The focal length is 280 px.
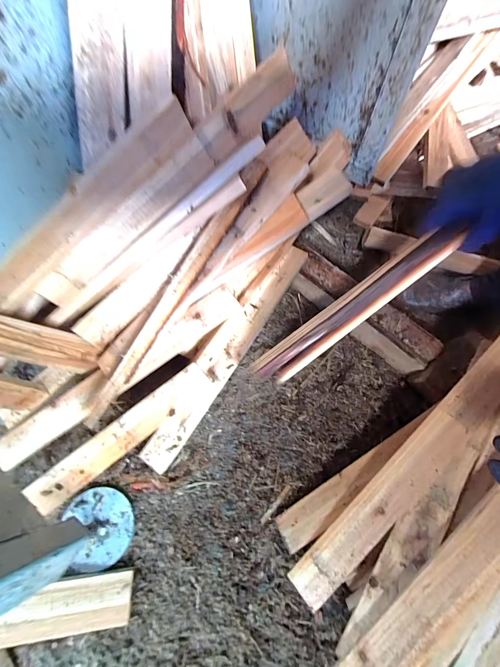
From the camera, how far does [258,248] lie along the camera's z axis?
0.455m

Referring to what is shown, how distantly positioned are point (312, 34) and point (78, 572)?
2.962 ft

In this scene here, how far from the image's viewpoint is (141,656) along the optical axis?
38.8 centimetres

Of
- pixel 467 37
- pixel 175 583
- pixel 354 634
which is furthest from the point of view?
pixel 467 37

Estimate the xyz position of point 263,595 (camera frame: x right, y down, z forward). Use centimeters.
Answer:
(2.1, 39.7, 41.9)

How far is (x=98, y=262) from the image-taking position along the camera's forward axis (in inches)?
16.58

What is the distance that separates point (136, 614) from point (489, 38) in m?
1.180

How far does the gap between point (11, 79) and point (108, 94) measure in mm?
101

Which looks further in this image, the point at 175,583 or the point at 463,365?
the point at 463,365

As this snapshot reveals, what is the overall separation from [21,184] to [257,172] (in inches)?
13.14

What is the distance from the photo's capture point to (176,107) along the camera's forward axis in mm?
343

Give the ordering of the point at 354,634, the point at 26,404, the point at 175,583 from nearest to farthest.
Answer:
the point at 354,634 < the point at 175,583 < the point at 26,404

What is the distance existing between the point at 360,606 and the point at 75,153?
759mm

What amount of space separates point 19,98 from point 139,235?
0.190 m

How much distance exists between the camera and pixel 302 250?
0.571m

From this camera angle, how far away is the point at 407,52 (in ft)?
1.250

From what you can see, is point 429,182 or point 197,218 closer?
point 197,218

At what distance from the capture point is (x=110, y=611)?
387 mm

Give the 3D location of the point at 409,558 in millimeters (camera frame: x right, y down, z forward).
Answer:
(216, 305, 374)

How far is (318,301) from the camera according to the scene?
0.596m

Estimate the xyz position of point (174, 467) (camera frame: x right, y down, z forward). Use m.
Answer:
(-0.131, 0.231, 0.477)

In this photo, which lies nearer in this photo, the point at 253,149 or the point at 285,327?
the point at 253,149

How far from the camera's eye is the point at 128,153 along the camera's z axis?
0.347m
